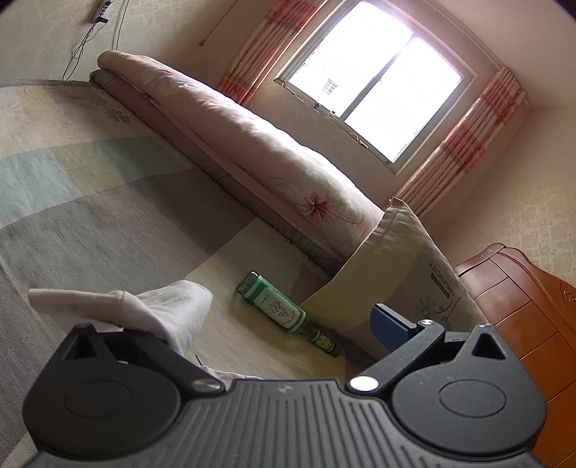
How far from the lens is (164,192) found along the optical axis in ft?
1.786

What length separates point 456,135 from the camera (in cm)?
184.6

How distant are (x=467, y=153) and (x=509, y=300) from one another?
1.497m

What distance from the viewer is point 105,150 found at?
0.496 meters

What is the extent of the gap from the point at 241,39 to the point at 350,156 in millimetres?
1505

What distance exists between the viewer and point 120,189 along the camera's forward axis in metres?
0.451

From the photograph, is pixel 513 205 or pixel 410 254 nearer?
pixel 410 254

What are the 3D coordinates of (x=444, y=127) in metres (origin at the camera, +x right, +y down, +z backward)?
(1.450, -1.054, -1.972)

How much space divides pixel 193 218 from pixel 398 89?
2.369 metres

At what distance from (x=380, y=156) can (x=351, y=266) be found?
6.625 feet

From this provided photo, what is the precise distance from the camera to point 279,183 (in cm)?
67.0

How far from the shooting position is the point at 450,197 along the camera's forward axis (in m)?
2.101

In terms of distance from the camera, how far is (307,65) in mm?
2124

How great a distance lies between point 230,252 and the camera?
54.7 cm

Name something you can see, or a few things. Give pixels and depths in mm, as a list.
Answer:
- bed (108, 223): 372 mm

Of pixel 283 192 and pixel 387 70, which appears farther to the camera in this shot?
pixel 387 70

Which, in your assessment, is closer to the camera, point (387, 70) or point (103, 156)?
point (103, 156)

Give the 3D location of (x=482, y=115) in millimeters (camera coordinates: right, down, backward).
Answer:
(1773, -1148, -1710)
